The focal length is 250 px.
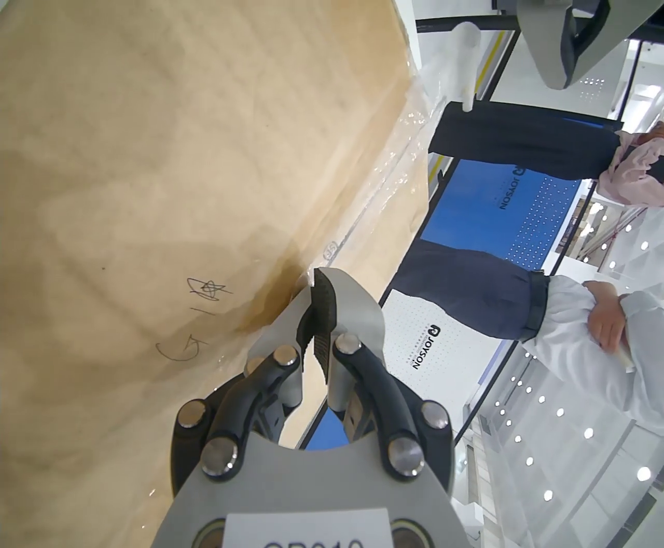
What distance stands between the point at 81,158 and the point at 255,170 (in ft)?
0.150

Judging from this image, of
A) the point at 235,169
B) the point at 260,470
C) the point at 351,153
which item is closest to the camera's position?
the point at 260,470

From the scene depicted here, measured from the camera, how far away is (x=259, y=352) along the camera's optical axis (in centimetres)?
8.7

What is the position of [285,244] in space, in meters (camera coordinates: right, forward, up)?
(-0.017, 0.111, 0.013)

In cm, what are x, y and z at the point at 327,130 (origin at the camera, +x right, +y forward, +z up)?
(0.2, 9.9, 5.9)

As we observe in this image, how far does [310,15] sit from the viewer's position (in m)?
0.073

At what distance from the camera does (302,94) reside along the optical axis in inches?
3.31

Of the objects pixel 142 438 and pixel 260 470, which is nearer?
pixel 260 470

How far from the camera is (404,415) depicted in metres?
0.064

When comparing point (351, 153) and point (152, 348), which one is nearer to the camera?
point (152, 348)

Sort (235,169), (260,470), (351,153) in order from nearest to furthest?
(260,470)
(235,169)
(351,153)

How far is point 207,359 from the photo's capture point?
0.105 m

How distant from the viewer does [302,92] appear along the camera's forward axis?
8.4 cm

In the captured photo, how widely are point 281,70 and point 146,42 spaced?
0.124 feet

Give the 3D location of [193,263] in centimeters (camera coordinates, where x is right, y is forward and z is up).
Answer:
(-4.3, 8.2, 0.4)

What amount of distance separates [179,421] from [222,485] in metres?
0.023

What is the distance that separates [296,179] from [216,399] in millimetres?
82

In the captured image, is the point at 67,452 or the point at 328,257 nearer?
the point at 67,452

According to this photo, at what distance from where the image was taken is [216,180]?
7.7 cm

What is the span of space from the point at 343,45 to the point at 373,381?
0.383 ft

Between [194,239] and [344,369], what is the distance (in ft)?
0.207

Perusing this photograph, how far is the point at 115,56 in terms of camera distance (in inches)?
1.91

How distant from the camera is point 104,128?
53mm
